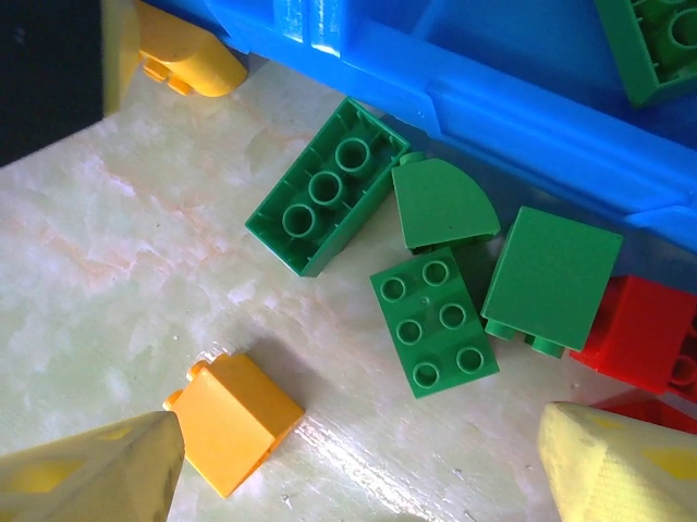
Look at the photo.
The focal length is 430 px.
Prompt: If the gripper's lateral error is its position minus the red brick at (643, 332)'s, with rightward positive in the camera view, is that error negative or positive?
(A) positive (B) negative
Response: B

Prompt: Someone named the side of the orange-yellow brick at (234, 426) that the red brick at (643, 332) is on and got it wrong. Which side did they name, right or left?
(A) right (B) left
Response: B

Prompt: Do you disagree or agree: the gripper isn't to the right of the orange-yellow brick at (234, 426) in the wrist camera image.
(A) agree (B) disagree
Response: B

